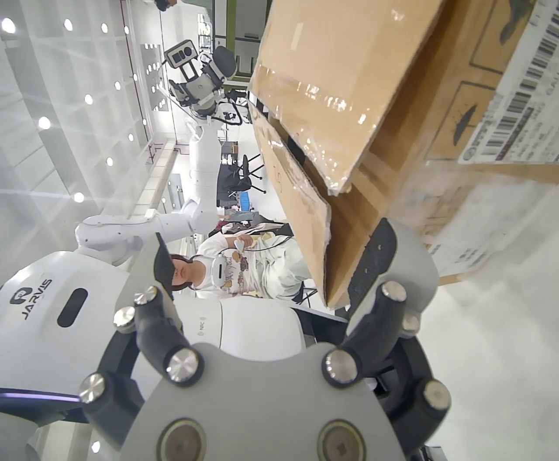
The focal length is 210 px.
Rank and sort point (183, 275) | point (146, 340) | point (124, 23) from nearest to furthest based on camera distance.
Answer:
1. point (146, 340)
2. point (183, 275)
3. point (124, 23)

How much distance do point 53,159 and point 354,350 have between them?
18.646ft

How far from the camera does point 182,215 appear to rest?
66.9cm

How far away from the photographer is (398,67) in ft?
0.238

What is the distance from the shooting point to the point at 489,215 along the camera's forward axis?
0.136 metres

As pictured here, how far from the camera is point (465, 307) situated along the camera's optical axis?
20.3 centimetres

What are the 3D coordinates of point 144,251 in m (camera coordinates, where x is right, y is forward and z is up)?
(-0.061, 0.101, -0.014)

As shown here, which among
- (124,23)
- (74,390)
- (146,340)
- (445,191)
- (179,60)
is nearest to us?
(146,340)

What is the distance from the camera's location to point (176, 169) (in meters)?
6.387

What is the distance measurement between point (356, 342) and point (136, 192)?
709.4cm

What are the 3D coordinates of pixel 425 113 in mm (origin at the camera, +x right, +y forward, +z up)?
(65, 82, 46)

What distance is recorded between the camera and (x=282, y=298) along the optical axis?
1.091 m

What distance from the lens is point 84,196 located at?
14.665 feet

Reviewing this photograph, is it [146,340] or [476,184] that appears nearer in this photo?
[146,340]

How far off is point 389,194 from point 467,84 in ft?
0.182

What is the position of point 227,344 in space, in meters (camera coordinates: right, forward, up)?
(-0.084, 0.408, -0.243)

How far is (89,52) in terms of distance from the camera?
4209 mm

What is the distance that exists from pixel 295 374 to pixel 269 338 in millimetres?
435

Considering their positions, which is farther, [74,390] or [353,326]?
[74,390]

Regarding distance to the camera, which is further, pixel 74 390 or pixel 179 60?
pixel 179 60

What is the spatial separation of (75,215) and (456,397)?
19.629ft

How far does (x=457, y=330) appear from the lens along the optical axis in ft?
0.692

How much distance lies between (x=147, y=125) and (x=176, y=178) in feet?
5.982
